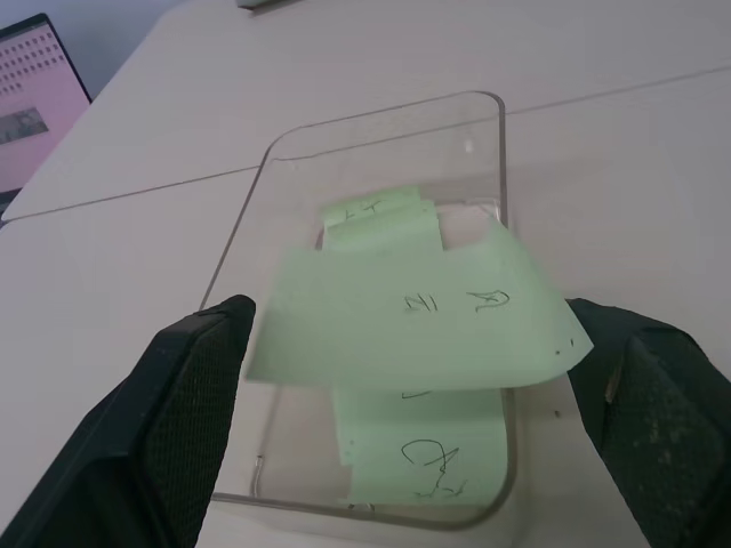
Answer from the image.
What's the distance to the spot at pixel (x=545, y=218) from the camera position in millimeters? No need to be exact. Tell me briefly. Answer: 198 millimeters, roughly.
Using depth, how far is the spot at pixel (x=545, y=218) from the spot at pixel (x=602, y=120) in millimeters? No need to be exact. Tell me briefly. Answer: The distance is about 71 millimeters.
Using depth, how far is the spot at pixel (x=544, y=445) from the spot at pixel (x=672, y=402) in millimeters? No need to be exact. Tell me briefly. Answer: I get 81 millimeters.
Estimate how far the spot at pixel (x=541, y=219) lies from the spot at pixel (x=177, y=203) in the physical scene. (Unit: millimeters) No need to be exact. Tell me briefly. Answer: I get 237 millimeters.
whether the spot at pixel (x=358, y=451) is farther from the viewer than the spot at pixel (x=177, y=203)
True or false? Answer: false
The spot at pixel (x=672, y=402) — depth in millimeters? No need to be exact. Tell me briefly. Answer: 62 millimeters.
